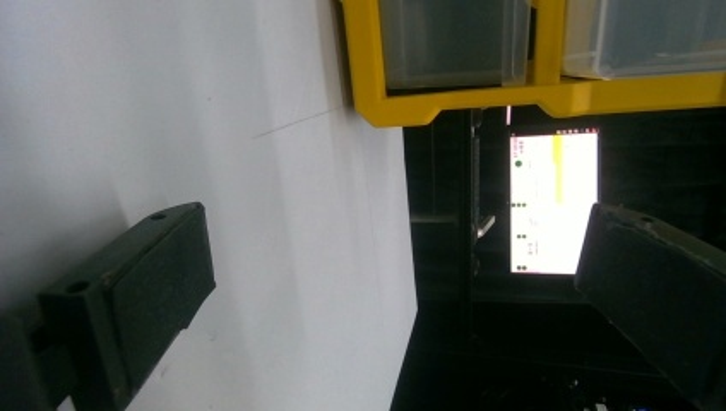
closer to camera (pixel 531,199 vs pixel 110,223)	pixel 110,223
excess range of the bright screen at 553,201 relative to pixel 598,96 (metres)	1.40
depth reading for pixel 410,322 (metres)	0.44
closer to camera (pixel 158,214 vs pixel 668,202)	pixel 158,214
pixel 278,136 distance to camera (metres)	0.16
